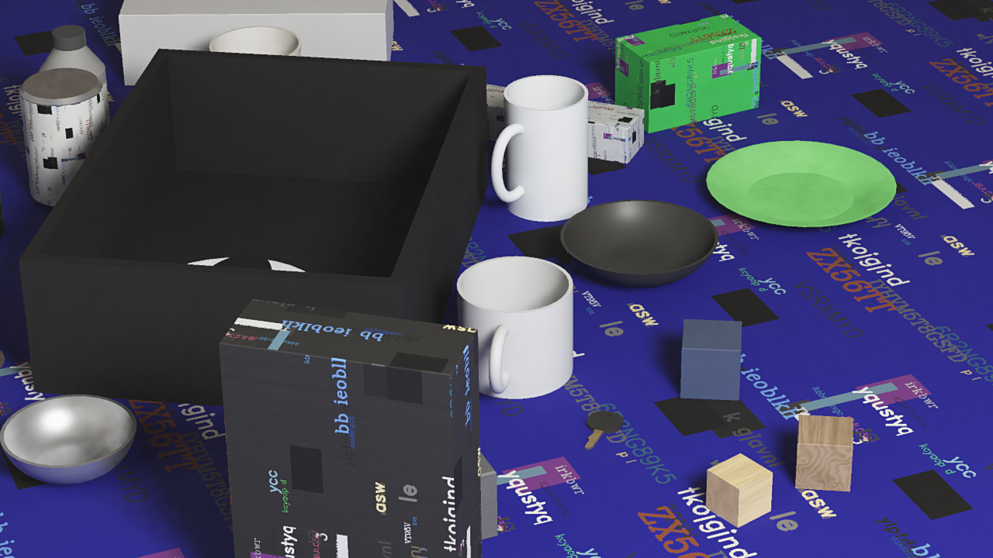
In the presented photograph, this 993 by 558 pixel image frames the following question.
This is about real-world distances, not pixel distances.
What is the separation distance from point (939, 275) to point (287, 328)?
71.7 cm

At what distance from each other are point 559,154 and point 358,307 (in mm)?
361

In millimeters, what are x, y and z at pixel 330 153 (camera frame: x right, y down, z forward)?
(-151, -115, 2315)

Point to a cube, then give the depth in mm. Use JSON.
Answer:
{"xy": [711, 359], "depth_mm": 1978}

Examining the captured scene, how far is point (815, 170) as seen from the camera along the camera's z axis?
7.635 ft

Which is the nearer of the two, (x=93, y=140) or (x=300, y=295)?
(x=300, y=295)

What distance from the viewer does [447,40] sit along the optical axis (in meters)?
2.60

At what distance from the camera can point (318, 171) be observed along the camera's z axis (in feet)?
7.63

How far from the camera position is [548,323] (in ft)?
6.48

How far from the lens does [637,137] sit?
7.768 ft

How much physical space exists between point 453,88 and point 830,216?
35.3 centimetres

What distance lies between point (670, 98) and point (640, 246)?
246 mm

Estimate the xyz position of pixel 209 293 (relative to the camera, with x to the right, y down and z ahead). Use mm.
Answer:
(-219, 11, 1946)

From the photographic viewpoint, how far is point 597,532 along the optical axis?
1840 mm

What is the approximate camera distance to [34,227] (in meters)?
2.26

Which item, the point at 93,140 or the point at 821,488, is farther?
the point at 93,140

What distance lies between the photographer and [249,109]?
2306mm

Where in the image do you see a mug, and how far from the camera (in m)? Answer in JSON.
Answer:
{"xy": [520, 338], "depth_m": 1.974}

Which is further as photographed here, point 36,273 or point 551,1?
point 551,1
